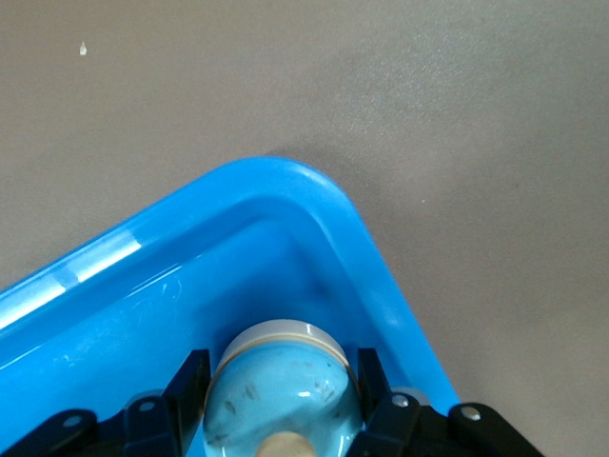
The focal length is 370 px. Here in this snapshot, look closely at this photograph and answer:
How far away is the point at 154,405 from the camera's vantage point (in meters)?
0.111

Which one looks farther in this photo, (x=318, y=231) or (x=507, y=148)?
(x=507, y=148)

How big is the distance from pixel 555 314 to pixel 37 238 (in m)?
0.236

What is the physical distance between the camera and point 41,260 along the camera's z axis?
158mm

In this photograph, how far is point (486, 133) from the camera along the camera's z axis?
0.524 ft

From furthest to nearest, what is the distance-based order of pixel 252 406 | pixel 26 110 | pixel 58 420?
pixel 26 110, pixel 252 406, pixel 58 420

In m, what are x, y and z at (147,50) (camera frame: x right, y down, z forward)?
(-0.065, -0.073, 0.150)

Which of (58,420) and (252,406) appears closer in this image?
(58,420)

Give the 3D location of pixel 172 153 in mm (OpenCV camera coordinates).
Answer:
(-56, -32, 155)

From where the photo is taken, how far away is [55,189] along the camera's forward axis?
15.4cm

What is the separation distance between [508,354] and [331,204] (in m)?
0.118

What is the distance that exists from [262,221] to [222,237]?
18mm

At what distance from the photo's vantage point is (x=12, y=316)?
0.409 ft

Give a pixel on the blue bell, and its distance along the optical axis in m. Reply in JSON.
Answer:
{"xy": [284, 390], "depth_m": 0.124}

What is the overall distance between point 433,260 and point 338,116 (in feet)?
0.250

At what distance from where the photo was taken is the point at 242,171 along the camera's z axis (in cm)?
12.6

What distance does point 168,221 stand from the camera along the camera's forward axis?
12.7cm

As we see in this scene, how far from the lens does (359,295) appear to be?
140 millimetres
